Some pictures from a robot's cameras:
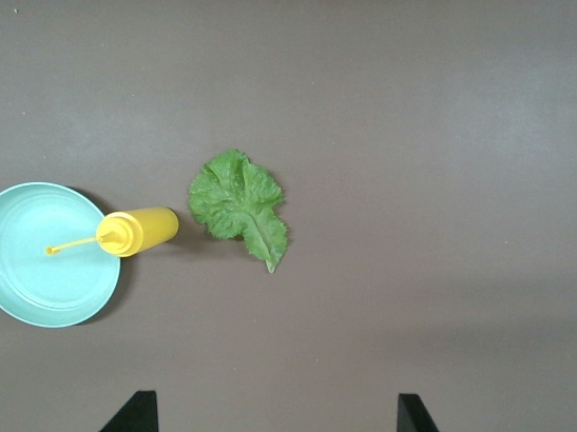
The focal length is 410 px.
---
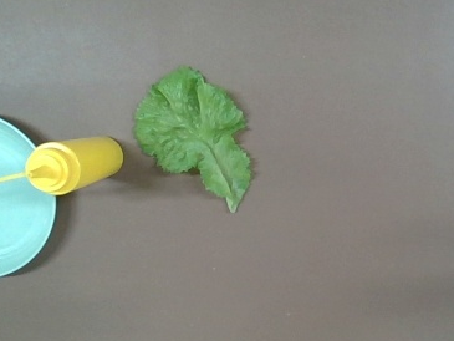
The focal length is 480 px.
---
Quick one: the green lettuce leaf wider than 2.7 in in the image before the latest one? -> yes
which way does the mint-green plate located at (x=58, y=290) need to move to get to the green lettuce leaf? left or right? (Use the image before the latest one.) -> right
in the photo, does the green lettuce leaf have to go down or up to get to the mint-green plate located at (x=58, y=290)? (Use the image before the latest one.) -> down
